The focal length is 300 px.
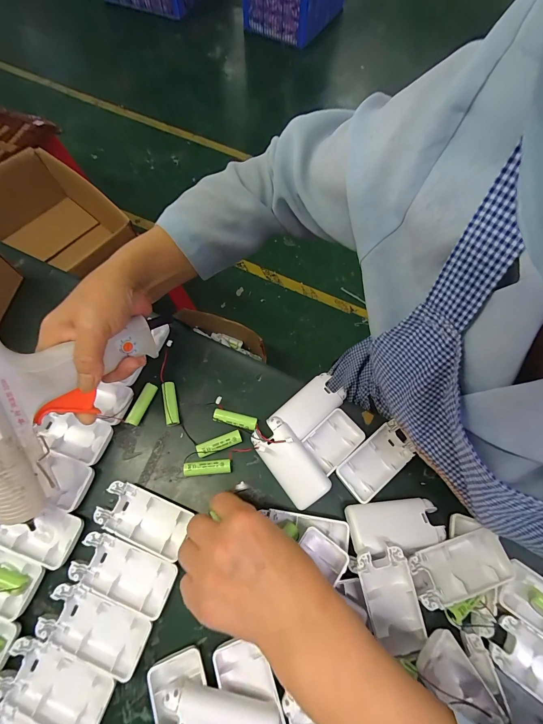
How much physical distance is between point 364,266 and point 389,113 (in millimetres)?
111

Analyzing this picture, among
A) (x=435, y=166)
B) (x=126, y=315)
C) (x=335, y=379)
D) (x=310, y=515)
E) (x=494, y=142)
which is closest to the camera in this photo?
(x=494, y=142)

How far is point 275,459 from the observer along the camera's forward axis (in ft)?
1.058

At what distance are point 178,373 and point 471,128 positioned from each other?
1.104ft

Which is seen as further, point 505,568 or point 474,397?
point 505,568

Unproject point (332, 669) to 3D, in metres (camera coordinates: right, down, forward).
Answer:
(0.037, 0.187, 0.185)

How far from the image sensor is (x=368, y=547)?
285 mm

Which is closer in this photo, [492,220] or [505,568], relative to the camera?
[492,220]

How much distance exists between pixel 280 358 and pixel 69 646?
3.219 feet

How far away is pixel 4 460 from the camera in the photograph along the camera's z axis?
243 millimetres

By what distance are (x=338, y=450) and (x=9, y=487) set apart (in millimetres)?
307

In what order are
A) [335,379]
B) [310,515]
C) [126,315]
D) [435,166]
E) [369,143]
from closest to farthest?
1. [435,166]
2. [369,143]
3. [126,315]
4. [310,515]
5. [335,379]

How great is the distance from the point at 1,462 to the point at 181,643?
22.4 centimetres

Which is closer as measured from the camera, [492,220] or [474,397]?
[492,220]

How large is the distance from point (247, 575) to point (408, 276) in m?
0.266

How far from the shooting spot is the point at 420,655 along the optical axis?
0.839 feet

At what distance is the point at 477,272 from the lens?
0.657 ft

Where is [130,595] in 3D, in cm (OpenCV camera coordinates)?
(-13.1, 21.7, 28.3)

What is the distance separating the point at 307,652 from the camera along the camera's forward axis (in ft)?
0.627

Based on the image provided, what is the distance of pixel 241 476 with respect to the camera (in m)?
0.333

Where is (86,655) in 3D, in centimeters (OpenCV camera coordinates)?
(-16.1, 25.5, 26.4)

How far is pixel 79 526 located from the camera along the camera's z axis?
0.299 meters

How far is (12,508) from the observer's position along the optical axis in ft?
0.849
